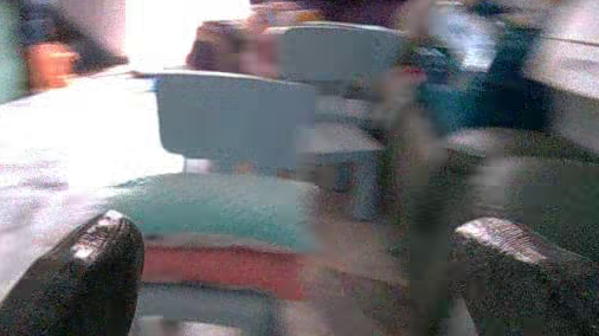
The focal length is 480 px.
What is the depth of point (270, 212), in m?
0.899
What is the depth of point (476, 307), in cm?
9.4
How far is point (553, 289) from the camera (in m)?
0.072
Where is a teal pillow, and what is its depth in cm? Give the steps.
Position in the image: (243, 207)
Endpoints: (109, 200), (309, 216)
Size in pixels = sqrt((309 - 109)^2 + (216 - 200)^2) = 201 px
Physical size: about 38.3 cm
Distance from the camera = focal length * physical size / size in pixels = 480 * 38.3 / 201 = 91.5 cm
